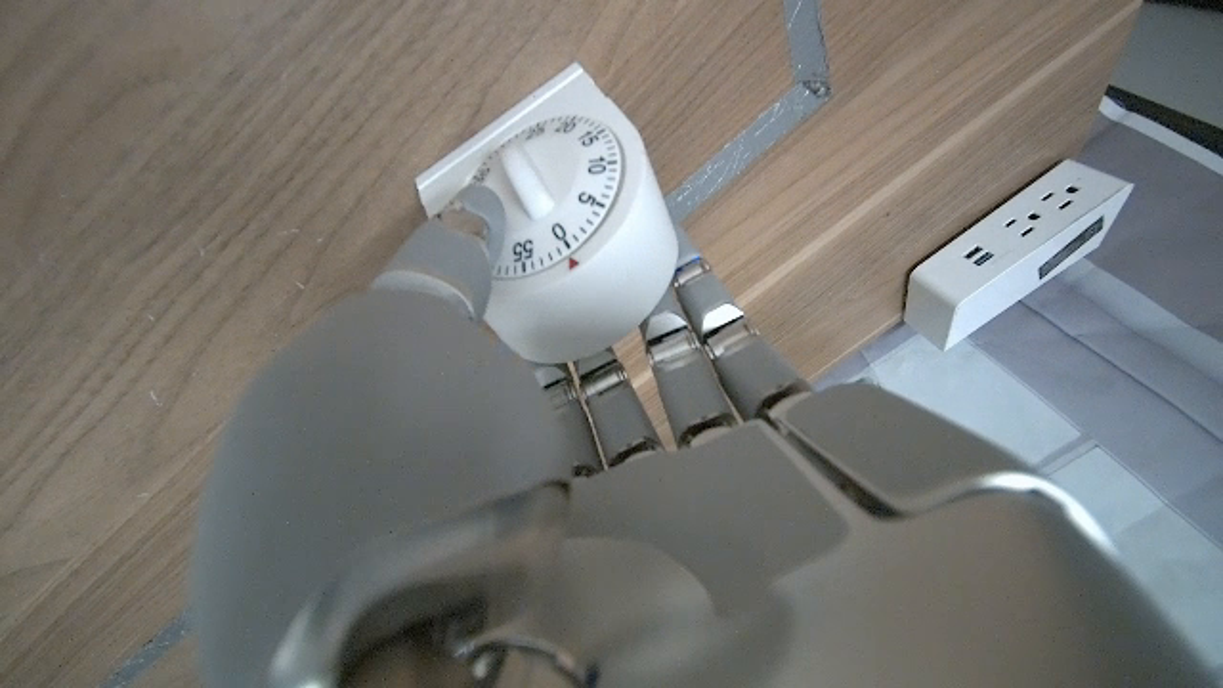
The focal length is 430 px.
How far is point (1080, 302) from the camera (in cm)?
37.7
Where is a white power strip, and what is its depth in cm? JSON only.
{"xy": [1019, 249], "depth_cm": 32.0}
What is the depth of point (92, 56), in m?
0.12
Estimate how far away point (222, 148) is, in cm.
14.4
